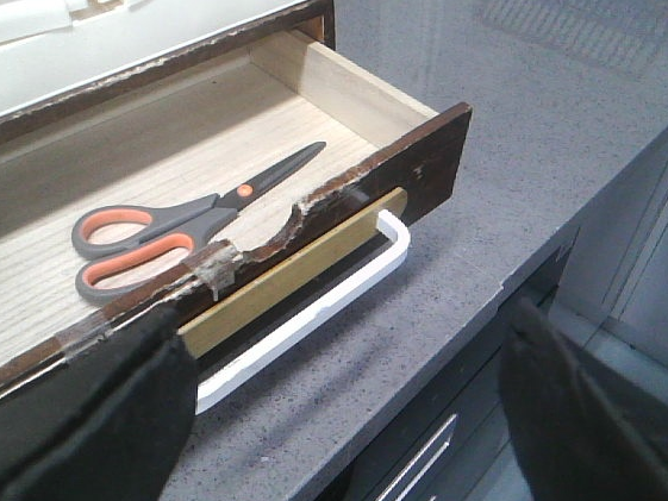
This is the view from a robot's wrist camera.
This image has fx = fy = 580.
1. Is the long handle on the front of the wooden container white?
Yes, it's white.
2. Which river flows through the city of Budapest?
The Danube flows through Budapest.
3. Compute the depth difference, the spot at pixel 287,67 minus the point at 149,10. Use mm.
Something like 130 mm.
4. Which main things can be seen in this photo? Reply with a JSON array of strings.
["scissors", "open wooden drawer", "white handle", "speckled grey countertop", "dark gripper fingers"]
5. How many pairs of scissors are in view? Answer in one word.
One
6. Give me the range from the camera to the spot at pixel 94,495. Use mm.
It's about 80 mm away.
